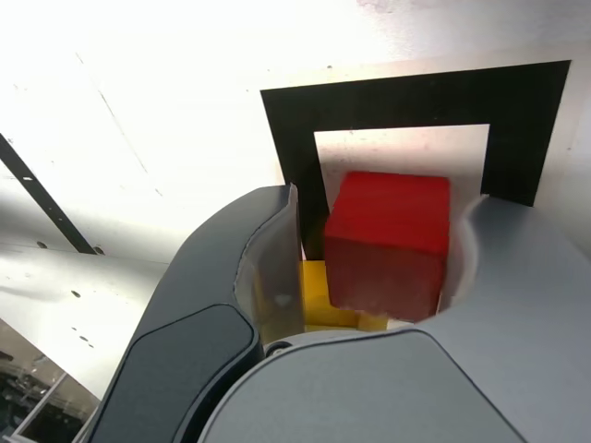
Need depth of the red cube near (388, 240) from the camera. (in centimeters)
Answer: 11.6 centimeters
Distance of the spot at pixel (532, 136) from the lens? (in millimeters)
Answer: 117 millimeters
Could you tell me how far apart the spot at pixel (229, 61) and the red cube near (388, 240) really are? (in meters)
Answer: 0.087 meters
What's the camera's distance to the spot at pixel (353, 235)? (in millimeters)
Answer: 119 millimeters
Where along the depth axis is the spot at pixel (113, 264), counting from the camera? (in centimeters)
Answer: 27.1 centimeters
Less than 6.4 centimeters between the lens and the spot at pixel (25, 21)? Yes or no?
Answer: no
